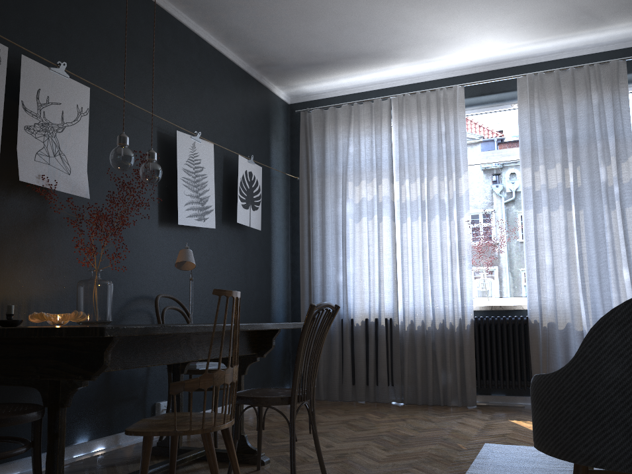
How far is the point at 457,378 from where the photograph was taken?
486cm

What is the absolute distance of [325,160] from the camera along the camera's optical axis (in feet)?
18.6

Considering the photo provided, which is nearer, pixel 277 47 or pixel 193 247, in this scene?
pixel 193 247

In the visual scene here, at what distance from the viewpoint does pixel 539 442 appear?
164cm

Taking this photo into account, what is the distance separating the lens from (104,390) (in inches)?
135

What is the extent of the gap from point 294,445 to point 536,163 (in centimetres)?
335

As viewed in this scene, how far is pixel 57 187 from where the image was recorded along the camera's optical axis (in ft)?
10.1

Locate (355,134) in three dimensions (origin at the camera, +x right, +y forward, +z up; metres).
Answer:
(0.37, 5.54, 0.96)

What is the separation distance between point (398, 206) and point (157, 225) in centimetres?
225

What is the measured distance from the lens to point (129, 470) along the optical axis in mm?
2933

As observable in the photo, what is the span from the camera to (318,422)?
423 cm

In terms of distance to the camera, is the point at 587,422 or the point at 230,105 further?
the point at 230,105

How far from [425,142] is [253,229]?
173 centimetres

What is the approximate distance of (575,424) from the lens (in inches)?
59.5

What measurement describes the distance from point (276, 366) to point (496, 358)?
197 centimetres

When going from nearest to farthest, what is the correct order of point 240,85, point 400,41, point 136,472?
point 136,472, point 400,41, point 240,85

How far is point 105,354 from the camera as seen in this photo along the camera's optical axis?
196 cm

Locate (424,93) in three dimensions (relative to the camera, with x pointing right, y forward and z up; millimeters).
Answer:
(986, 5341, 1306)

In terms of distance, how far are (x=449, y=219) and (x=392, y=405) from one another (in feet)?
5.48

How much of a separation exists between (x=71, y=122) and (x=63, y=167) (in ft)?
0.88

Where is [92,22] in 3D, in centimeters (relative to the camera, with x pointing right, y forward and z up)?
(-134, 356, 128)

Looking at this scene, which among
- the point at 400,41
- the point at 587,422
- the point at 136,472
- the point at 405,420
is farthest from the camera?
the point at 400,41

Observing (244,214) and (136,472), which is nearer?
(136,472)
